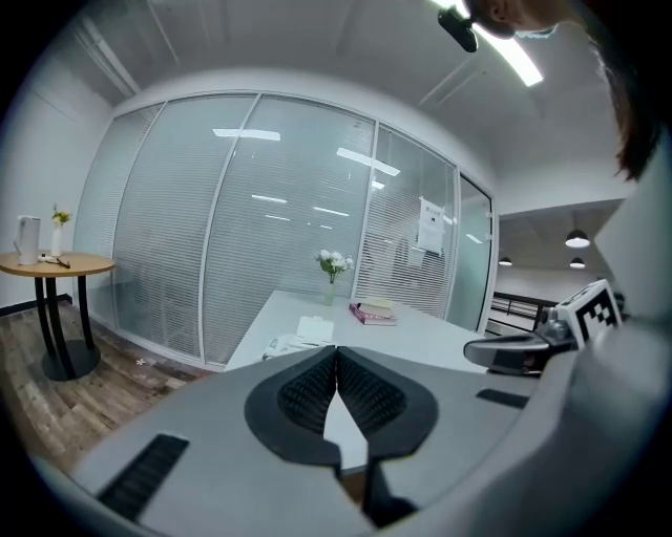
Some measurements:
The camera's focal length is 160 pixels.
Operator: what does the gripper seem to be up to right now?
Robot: it's held over a white table with nothing clearly in its jaws, perhaps about to handle something there.
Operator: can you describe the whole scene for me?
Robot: it's a wide fisheye view of an office-like room with glass partitions and blinds, seen from behind a gripper with dark jaws. a white table ahead holds white flowers in a vase, a small stack of what look like books and some white items, while a round wooden table stands to the left. part of a person with long hair shows at the top right.
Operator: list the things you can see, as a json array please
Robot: ["gripper jaws", "white table", "vase of white flowers", "stack of book-like items", "white items on the table", "round wooden table", "white pitcher", "white vase with yellow flowers", "glass partition with blinds", "paper notice", "black and white square marker", "pendant lamps", "ceiling lights", "person"]
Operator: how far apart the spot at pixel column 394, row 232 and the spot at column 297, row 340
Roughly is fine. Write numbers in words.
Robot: one hundred nineteen centimetres
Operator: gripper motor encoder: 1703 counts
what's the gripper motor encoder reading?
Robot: 1703 counts
